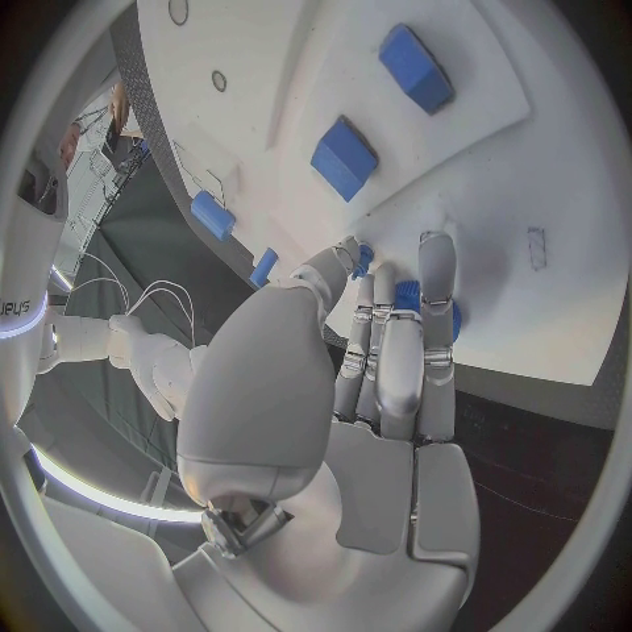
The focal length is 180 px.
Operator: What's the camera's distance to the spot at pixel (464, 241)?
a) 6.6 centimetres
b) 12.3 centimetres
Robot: a)
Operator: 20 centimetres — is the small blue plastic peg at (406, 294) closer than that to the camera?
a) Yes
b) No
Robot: a)
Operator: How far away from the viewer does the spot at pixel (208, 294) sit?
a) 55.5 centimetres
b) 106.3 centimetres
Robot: b)
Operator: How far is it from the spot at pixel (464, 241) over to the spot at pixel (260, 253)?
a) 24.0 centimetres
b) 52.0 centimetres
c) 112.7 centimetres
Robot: a)
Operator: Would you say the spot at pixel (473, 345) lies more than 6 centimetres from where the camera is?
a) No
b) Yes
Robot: b)
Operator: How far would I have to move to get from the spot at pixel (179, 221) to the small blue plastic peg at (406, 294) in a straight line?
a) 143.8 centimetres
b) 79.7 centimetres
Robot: a)
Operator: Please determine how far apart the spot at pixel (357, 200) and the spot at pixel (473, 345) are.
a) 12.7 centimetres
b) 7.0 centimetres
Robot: a)
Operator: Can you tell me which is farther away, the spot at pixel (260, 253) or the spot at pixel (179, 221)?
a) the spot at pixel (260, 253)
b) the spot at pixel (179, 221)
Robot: b)
